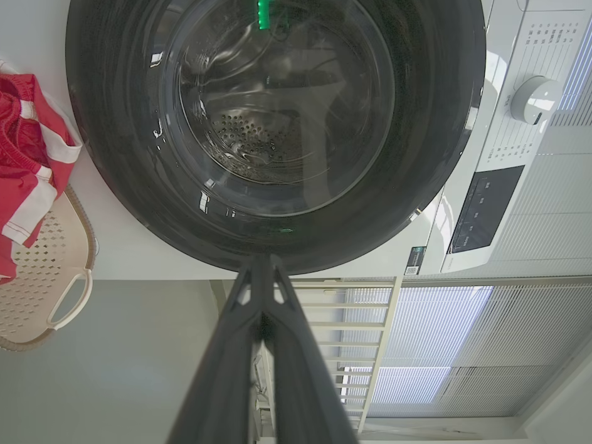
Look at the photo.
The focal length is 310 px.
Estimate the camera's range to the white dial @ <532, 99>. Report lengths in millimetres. 383 millimetres
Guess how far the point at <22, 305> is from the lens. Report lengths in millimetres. 390 millimetres
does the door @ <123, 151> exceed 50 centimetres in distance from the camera nope
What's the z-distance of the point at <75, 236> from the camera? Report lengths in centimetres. 46.4 centimetres
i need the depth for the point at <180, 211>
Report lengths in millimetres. 424 millimetres
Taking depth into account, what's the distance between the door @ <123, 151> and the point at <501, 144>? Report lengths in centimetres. 50.0 centimetres
